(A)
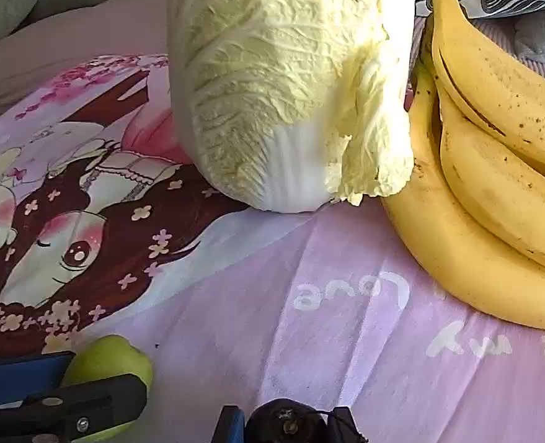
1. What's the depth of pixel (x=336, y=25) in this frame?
about 0.113m
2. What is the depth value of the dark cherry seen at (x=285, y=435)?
about 0.102m
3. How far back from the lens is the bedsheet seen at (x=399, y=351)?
about 0.152m
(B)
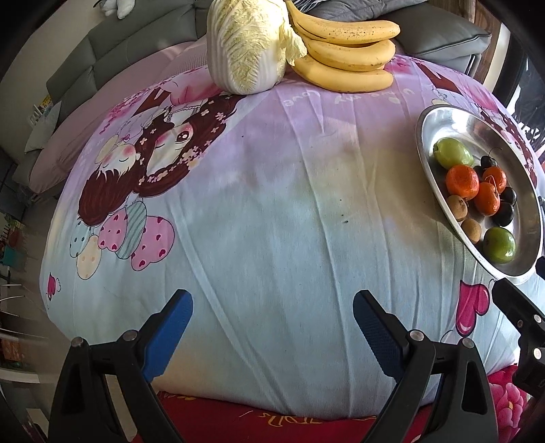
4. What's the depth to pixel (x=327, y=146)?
about 0.199m
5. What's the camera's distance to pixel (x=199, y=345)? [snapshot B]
about 0.153m
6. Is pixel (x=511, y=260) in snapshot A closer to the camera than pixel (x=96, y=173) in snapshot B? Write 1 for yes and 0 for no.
1
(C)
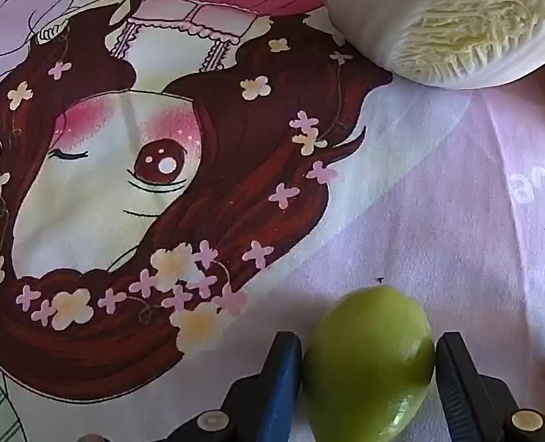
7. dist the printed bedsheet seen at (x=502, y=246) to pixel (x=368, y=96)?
about 0.086m
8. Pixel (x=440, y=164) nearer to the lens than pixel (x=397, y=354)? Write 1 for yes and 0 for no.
0
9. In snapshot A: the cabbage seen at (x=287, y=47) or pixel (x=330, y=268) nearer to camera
the cabbage seen at (x=287, y=47)
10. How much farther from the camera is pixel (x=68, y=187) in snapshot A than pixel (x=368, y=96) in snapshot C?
0.092m
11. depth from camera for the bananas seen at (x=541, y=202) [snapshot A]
about 0.131m
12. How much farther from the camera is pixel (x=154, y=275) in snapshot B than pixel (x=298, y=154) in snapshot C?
0.026m
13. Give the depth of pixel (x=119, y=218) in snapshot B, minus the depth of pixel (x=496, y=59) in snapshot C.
0.091m
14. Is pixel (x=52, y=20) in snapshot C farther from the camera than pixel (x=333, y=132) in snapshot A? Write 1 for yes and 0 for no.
1
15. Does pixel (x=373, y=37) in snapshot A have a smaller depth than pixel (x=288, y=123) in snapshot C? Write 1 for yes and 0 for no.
1
